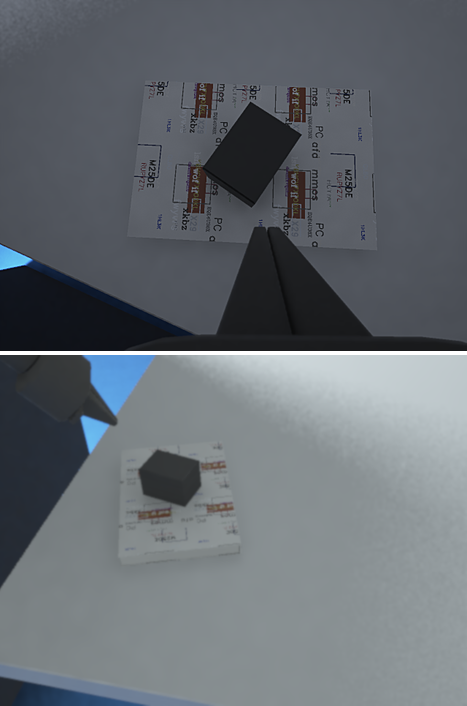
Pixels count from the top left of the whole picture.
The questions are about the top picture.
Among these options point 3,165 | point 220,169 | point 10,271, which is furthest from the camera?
point 10,271

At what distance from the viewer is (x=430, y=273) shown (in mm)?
232

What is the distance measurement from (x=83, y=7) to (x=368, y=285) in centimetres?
39.7

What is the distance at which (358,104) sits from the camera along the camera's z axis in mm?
242

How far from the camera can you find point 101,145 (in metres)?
0.256

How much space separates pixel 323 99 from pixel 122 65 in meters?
0.204

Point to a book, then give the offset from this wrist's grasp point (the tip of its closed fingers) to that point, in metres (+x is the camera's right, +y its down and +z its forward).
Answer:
[298,194], offset (0.043, -0.007, 0.116)

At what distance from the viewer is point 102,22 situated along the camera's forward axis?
0.279m

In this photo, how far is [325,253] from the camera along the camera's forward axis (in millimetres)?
236

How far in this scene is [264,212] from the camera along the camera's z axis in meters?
0.226

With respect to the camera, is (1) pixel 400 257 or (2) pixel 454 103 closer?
(1) pixel 400 257

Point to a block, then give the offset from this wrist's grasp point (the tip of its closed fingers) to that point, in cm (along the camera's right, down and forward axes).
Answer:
[251,153], offset (-0.1, -3.9, 7.7)

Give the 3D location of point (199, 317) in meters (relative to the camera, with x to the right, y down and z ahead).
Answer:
(-0.030, 0.123, 0.228)

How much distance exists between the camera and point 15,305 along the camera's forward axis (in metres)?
0.740

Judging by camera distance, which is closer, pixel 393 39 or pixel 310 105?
pixel 310 105

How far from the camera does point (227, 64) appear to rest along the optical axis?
0.882ft

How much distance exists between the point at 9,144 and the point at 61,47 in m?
0.112

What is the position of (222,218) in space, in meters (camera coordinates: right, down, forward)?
(-0.010, 0.037, 0.225)

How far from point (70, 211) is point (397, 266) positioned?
30.2cm
